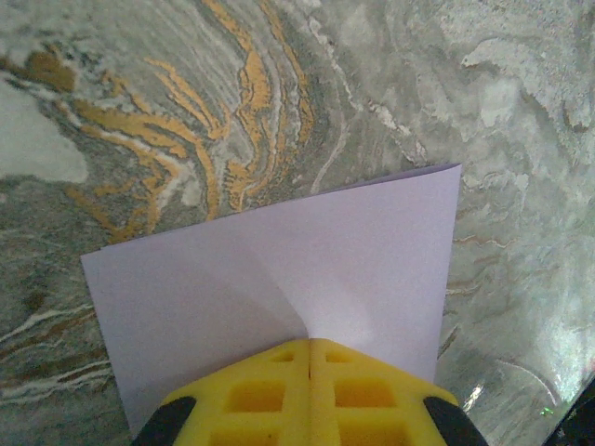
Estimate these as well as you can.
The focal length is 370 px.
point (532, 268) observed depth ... 18 cm
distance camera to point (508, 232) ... 15 cm
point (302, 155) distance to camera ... 8 cm
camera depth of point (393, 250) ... 10 cm
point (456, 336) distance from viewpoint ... 15 cm
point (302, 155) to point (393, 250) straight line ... 4 cm
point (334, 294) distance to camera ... 9 cm
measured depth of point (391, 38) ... 8 cm
